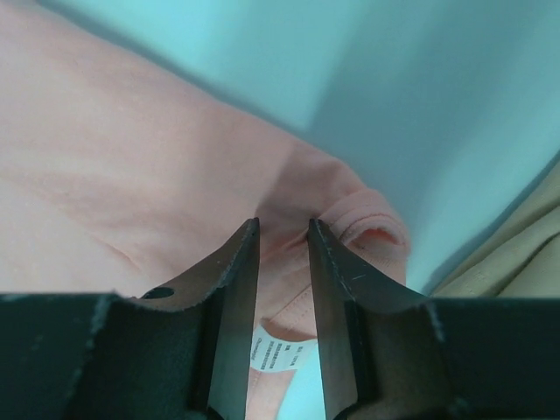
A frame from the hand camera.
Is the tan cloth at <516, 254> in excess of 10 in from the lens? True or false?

False

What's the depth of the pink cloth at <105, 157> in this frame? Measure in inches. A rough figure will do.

6 in

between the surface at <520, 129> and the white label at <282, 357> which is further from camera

The white label at <282, 357>

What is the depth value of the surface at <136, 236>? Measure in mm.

168 mm

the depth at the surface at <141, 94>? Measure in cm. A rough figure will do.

14 cm

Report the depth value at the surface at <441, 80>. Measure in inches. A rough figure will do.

5 in

